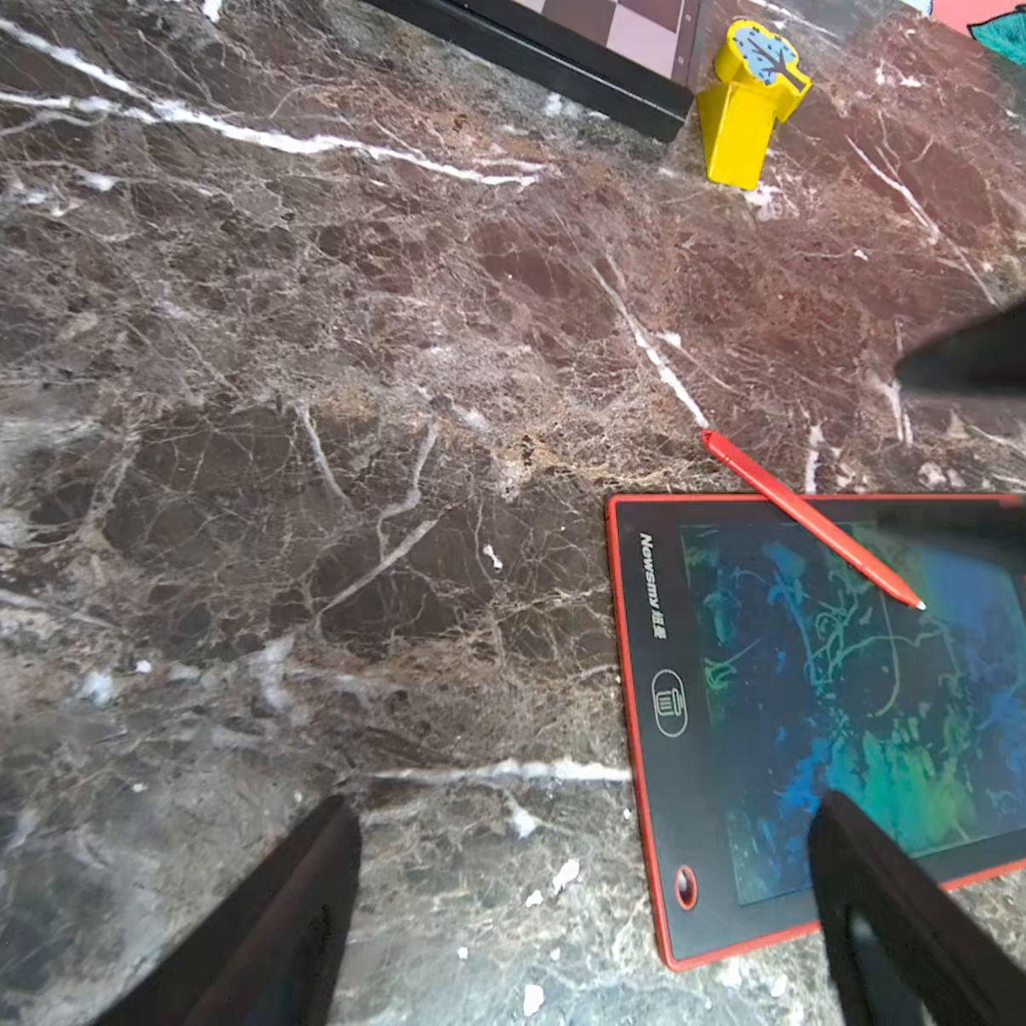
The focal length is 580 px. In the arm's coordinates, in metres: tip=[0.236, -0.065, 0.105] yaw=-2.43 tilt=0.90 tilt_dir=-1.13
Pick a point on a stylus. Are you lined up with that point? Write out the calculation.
Stylus: at (728, 454)
Going straight down, the gripper lands at: (484, 790)
Gap right in the picture ≈ 0.095 m
Gap up in the picture ≈ 0.118 m
Picture right, in the arm's axes = (cos(yaw), sin(yaw)) = (cos(-2.43), sin(-2.43)) = (-0.757, -0.653)
Picture up, in the arm's axes = (-sin(yaw), cos(yaw)) = (0.653, -0.757)
Move = gap right × picture right + gap up × picture up = 0.095 × (-0.757, -0.653) + 0.118 × (0.653, -0.757) = (0.005, -0.151) m
New position = tip + move = (0.236, -0.065) + (0.005, -0.151) = (0.241, -0.216) m
Length of the move = √(0.005² + (-0.151)²) = 0.151 m
Lined up (within 0.02 m)? 0.151 ≥ 0.02, so no
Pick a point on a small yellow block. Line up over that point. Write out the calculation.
Small yellow block: at (762, 87)
Going straight down, the gripper lands at: (484, 790)
Gap right in the picture ≈ 0.112 m
Gap up in the picture ≈ 0.290 m
Picture right, in the arm's axes = (cos(yaw), sin(yaw)) = (cos(-2.43), sin(-2.43)) = (-0.757, -0.653)
Picture up, in the arm's axes = (-sin(yaw), cos(yaw)) = (0.653, -0.757)
Move = gap right × picture right + gap up × picture up = 0.112 × (-0.757, -0.653) + 0.290 × (0.653, -0.757) = (0.105, -0.293) m
New position = tip + move = (0.236, -0.065) + (0.105, -0.293) = (0.341, -0.358) m
Length of the move = √(0.105² + (-0.293)²) = 0.311 m
Already lined up (within 0.02 m)? 0.311 ≥ 0.02, so no
